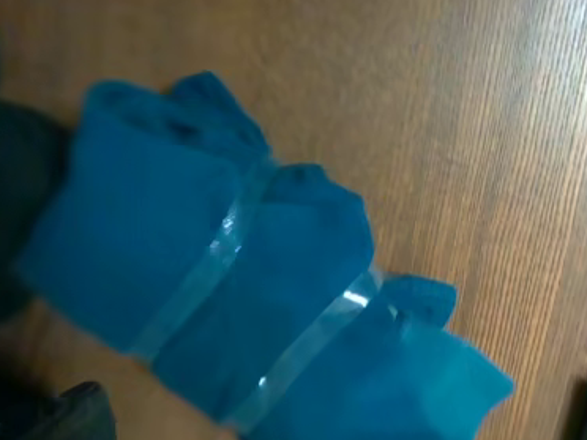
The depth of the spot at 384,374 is 24.4 cm.
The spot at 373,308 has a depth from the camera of 24.2 cm.
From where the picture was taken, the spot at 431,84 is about 25.7 cm away.
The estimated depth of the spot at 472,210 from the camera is 26.5 cm.
